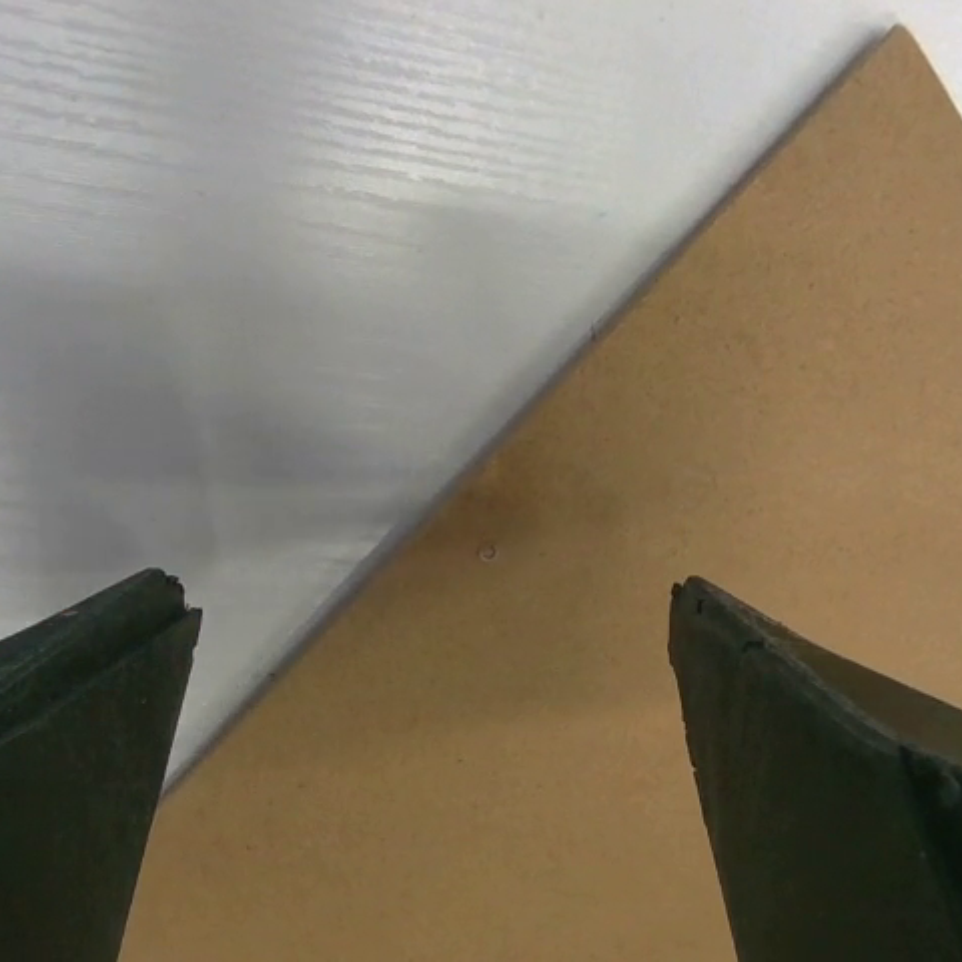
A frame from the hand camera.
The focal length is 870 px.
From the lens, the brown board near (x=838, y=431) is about 17.9 cm away.
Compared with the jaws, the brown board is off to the right.
